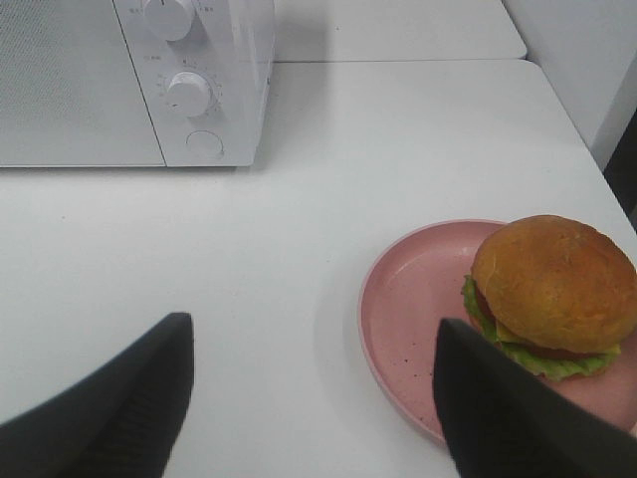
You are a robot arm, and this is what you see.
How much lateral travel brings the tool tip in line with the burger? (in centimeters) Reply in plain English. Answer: Lining my fingers up with the burger takes a sideways move of 15.1 centimeters right.
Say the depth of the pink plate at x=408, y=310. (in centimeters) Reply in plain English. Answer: The pink plate is at a depth of 40.6 centimeters.
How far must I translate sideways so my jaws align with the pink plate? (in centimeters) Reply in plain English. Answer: To line the gripper up with the pink plate, it needs to move 7.9 centimeters right.
